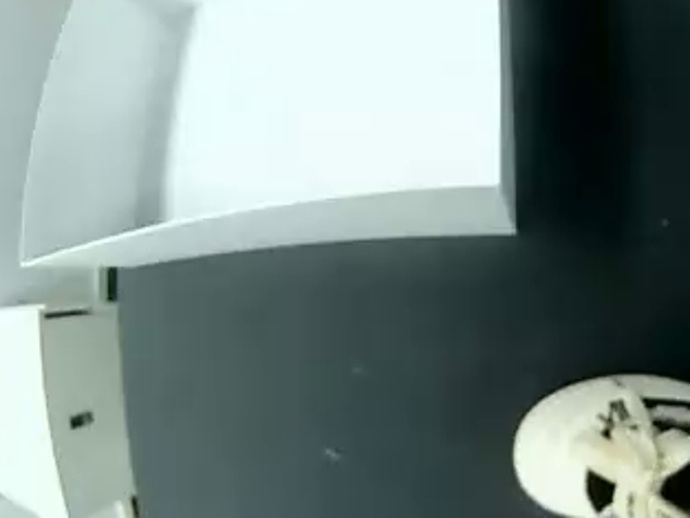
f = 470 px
Prompt: What's the range from the camera to the surface at (x=135, y=322)?
Response: About 45.4 centimetres.

Prompt: What's the range from the camera to the surface at (x=261, y=14)?
Response: About 42.3 centimetres.

Prompt: What's the range from the camera to the white box at (x=287, y=49)?
Response: About 40.5 centimetres.

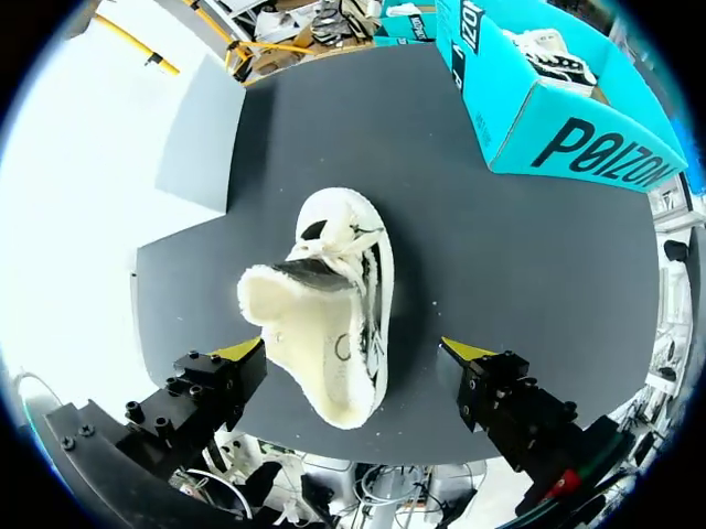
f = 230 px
Prompt: What's the range from the camera to the surface at (x=551, y=269)?
Response: About 20.4 centimetres.

Prompt: What's the range from the camera to the surface at (x=220, y=155)?
Response: About 30.8 centimetres.

Prompt: What's the range from the camera to the surface at (x=237, y=367)?
Response: About 7.4 centimetres.

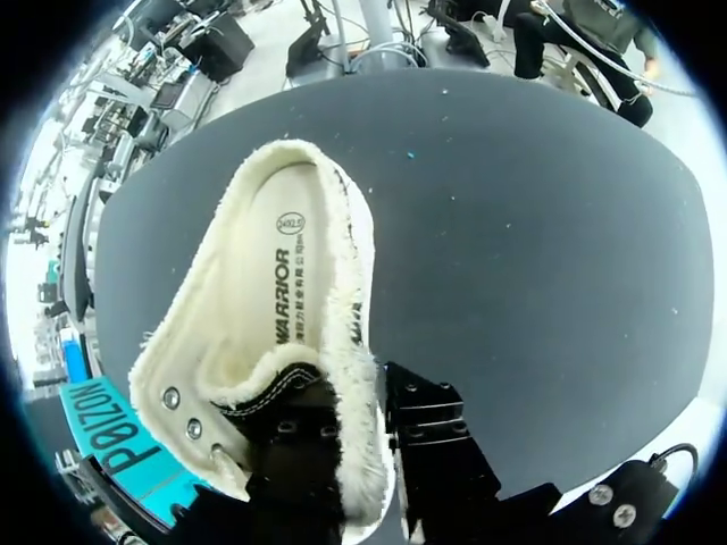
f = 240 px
Prompt: What's the range from the camera to the surface at (x=559, y=237)?
Response: About 12.0 centimetres.

Prompt: What's the range from the camera to the surface at (x=498, y=101)?
Response: About 12.6 centimetres.

Prompt: What's the range from the camera to the surface at (x=235, y=240)?
Response: About 11.4 centimetres.

